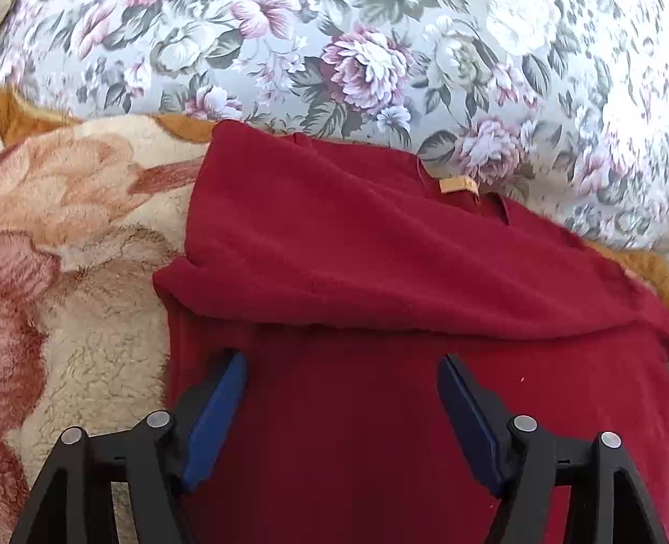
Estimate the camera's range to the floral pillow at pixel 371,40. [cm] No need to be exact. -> 24 centimeters
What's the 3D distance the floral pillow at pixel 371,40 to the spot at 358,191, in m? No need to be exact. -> 0.19 meters
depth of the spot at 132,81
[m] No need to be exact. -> 0.24 meters
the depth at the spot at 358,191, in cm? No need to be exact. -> 17 centimeters
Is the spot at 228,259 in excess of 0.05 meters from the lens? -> yes
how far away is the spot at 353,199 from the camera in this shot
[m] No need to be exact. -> 0.16 meters
